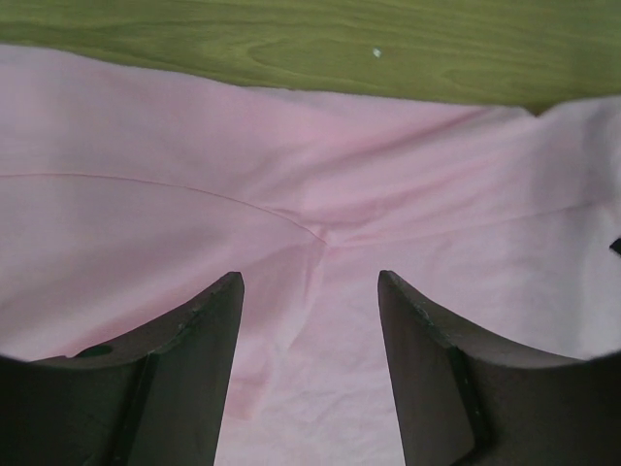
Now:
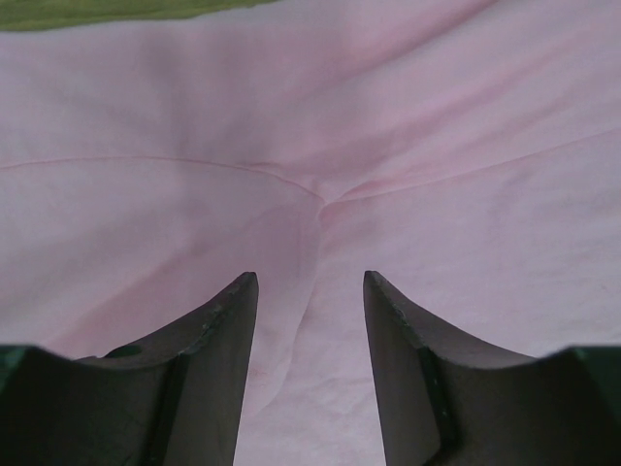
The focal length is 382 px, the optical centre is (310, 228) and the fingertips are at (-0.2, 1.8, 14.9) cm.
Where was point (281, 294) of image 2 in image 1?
[281, 316]
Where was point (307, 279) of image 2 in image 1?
[306, 305]
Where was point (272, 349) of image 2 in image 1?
[263, 364]
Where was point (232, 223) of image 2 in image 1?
[251, 254]
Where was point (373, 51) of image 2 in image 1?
[372, 142]
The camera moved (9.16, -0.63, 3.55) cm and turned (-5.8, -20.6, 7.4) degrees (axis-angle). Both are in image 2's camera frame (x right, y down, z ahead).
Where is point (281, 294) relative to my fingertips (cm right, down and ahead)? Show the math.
Same point in image 1: (281, 316)
Lens distortion: small
With the camera's turn undone = (281, 316) rotated by (5.8, 20.6, -7.4) degrees = (430, 273)
Parallax in x = 430 − 281 = 149 px
Pixels from centre = 430 − 310 = 120 px
Depth = (focal length × move right − pixels from centre × move ahead) ÷ parallax = (382 × 9.16 − 120 × 3.55) ÷ 149 = (3499.12 − 426) ÷ 149 = 3073.12 ÷ 149 = 20.6 cm
Right of the camera = (x − centre x) × depth ÷ focal length = (281 − 310) × 20.6 ÷ 382 = -1.6 cm
Down from the camera = (y − centre y) × depth ÷ focal length = (294 − 228) × 20.6 ÷ 382 = 3.6 cm
Offset = (right, down, depth) − fingertips = (-1.6, 3.6, 20.6) − (-0.2, 1.8, 14.9) = (-1.4, 1.8, 5.7) cm
Between the fingers? no
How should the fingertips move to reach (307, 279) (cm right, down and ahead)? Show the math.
Same point in image 1: (306, 305)
Lens distortion: small
With the camera's turn undone = (306, 305) rotated by (5.8, 20.6, -7.4) degrees = (456, 260)
Parallax in x = 456 − 307 = 149 px
Pixels from centre = 456 − 310 = 146 px
Depth = (focal length × move right − pixels from centre × move ahead) ÷ parallax = (382 × 9.16 − 146 × 3.55) ÷ 149 = (3499.12 − 518.3) ÷ 149 = 2980.82 ÷ 149 = 20.0 cm
Right of the camera = (x − centre x) × depth ÷ focal length = (307 − 310) × 20.0 ÷ 382 = -0.2 cm
Down from the camera = (y − centre y) × depth ÷ focal length = (279 − 228) × 20.0 ÷ 382 = 2.7 cm
Offset = (right, down, depth) − fingertips = (-0.2, 2.7, 20.0) − (-0.2, 1.8, 14.9) = (0.0, 0.9, 5.1) cm
Between the fingers? no
